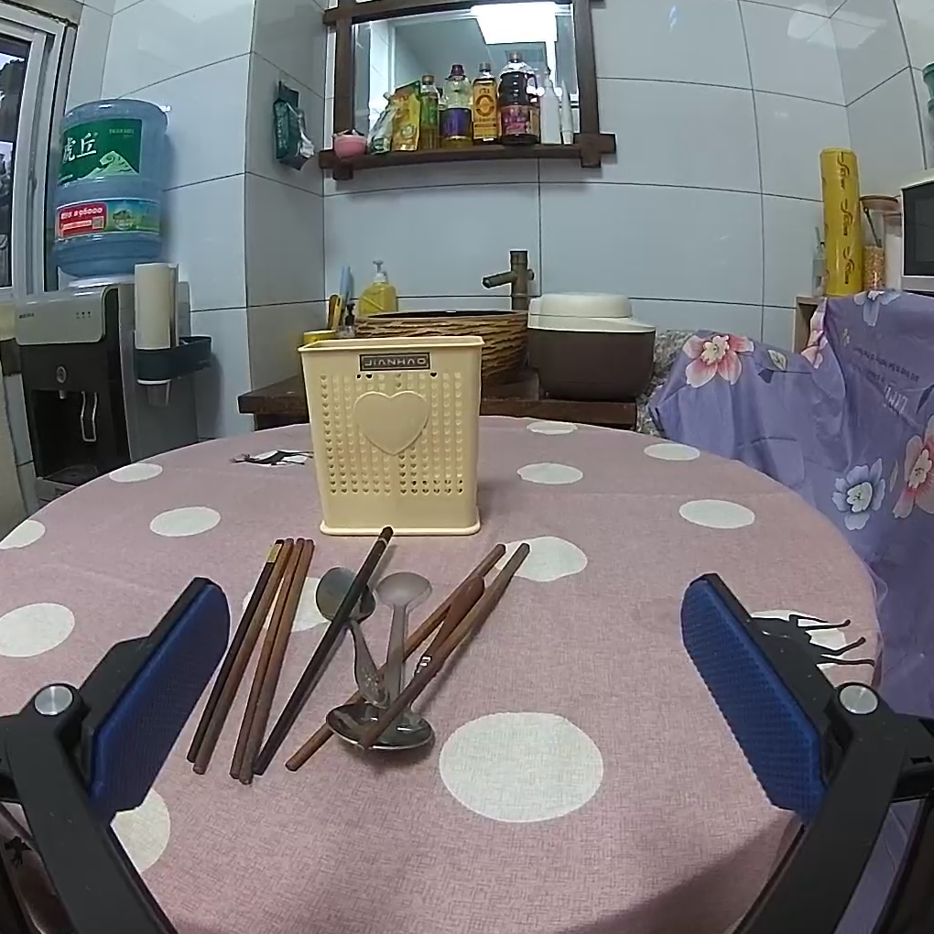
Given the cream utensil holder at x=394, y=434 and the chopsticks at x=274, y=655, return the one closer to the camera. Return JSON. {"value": "chopsticks"}
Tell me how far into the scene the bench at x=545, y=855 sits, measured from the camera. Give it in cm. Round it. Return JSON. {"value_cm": 16}
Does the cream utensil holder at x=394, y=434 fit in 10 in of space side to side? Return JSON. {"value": true}
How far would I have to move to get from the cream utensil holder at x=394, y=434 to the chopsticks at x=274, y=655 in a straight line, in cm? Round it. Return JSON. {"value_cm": 20}
